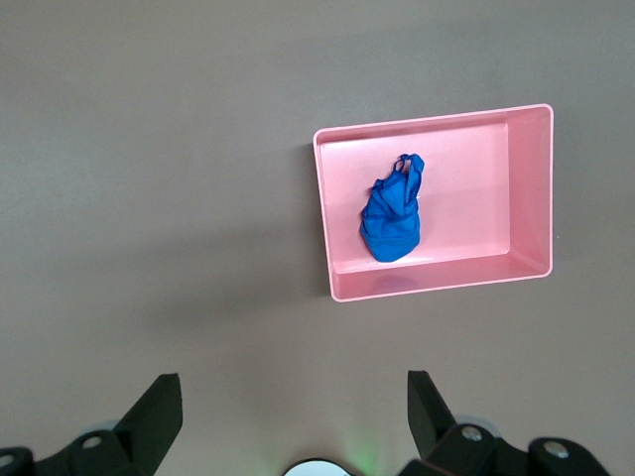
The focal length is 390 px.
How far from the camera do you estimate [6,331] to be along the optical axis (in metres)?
0.646

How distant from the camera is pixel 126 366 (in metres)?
0.665

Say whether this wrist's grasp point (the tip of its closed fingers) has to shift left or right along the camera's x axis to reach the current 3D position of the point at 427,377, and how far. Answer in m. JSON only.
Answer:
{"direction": "right", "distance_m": 0.050}

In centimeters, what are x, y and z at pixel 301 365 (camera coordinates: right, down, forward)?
(-3.3, 22.1, 67.2)

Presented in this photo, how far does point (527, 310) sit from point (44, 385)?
0.854 m

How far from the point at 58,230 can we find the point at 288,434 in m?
0.528

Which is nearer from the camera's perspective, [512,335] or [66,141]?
[66,141]

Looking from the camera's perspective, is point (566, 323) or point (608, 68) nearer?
point (608, 68)

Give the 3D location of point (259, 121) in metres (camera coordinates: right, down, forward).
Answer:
(-0.092, -0.181, 0.586)

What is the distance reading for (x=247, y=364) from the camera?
669mm

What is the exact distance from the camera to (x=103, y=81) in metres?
0.568

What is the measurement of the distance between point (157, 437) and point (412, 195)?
0.504 m

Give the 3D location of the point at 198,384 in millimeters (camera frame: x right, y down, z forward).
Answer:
(-214, 256, 675)

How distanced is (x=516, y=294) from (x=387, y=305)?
0.730 ft

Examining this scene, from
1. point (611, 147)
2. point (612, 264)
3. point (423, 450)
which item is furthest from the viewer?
point (612, 264)

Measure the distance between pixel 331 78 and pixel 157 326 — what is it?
0.495m

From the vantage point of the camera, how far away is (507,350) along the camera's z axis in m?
0.675

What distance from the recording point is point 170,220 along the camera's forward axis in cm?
61.4

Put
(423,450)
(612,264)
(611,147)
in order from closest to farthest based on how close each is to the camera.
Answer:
(423,450) < (611,147) < (612,264)

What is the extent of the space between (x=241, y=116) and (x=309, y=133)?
0.346 ft

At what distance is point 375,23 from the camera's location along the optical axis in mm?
560

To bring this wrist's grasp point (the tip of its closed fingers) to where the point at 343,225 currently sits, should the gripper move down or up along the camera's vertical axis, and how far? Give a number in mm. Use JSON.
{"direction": "up", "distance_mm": 82}

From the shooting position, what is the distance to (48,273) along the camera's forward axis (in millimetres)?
627

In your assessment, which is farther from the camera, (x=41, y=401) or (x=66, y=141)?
(x=41, y=401)

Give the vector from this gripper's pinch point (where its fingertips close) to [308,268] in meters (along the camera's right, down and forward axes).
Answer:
(-0.009, -0.012, 0.472)

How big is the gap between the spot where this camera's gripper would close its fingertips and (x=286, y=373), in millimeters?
542

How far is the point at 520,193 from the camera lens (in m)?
0.586
